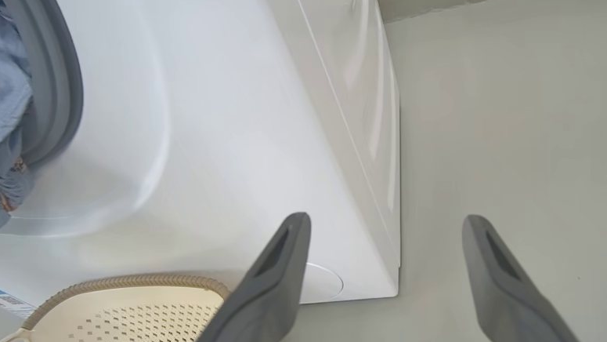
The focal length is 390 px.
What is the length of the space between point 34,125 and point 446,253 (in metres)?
0.41

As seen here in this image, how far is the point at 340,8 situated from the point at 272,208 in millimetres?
186

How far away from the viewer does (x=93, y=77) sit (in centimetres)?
28.1

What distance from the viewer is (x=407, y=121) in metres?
0.63

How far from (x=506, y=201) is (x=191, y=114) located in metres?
0.39

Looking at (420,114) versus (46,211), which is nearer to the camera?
(46,211)

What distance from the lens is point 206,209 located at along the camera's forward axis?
339 mm

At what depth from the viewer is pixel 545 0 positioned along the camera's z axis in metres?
0.74

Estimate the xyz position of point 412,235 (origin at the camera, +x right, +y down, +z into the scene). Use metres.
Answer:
(0.139, 0.083, 0.477)

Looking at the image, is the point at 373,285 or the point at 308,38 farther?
the point at 373,285

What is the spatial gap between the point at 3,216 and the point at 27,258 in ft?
0.38

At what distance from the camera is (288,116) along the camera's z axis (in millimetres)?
251

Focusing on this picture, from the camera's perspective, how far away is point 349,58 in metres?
0.35

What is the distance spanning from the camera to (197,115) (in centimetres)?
26.5

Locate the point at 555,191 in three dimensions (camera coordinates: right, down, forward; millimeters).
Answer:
(313, 26, 430)

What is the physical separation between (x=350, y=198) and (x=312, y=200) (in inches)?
1.17

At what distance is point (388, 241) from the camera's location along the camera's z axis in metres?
0.40

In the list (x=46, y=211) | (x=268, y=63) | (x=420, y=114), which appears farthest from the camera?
(x=420, y=114)

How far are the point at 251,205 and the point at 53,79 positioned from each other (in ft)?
0.53

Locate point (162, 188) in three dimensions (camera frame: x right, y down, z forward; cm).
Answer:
(-11.0, 1.4, 32.8)

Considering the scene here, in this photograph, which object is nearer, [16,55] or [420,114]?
[16,55]

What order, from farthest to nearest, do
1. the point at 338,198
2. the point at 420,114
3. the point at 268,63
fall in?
1. the point at 420,114
2. the point at 338,198
3. the point at 268,63

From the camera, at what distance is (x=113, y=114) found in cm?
30.4
